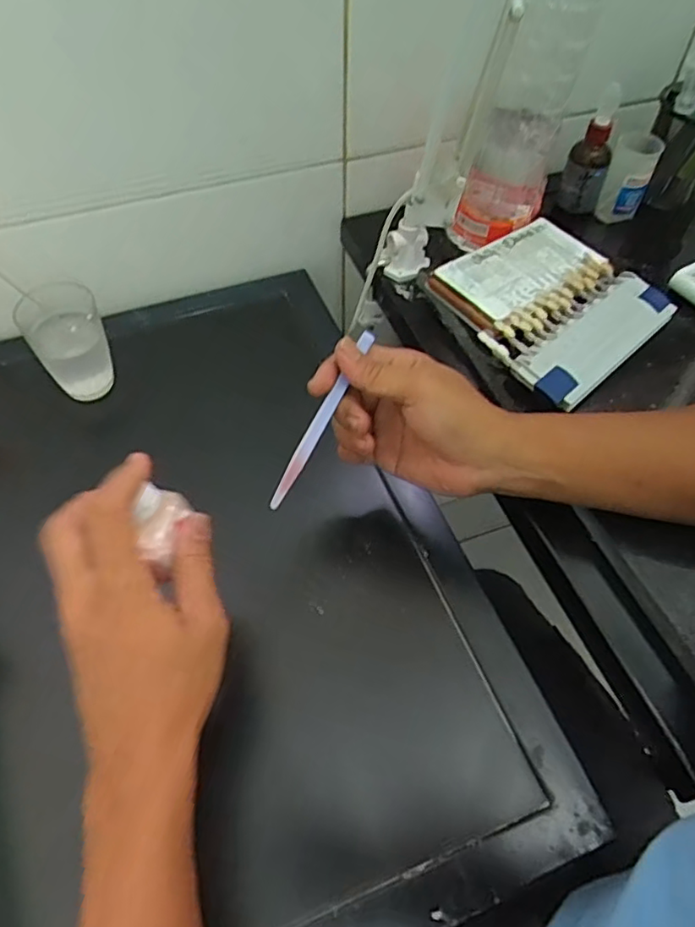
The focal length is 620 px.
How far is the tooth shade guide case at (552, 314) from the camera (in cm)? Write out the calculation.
Edge pixels: (448, 261), (588, 397)
Real size ≈ 17.5 cm
Size in the image = √((588 - 448)² + (397 - 261)²) = 195 px
Distance from the camera = focal length × real size / size in the image = 620 × 17.5 / 195 = 55.6 cm
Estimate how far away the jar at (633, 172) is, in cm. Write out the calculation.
Edge pixels: (646, 132), (605, 223)
Real size ≈ 10.6 cm
Size in the image = √((646 - 605)² + (223 - 132)²) = 100 px
Distance from the camera = focal length × real size / size in the image = 620 × 10.6 / 100 = 65.7 cm
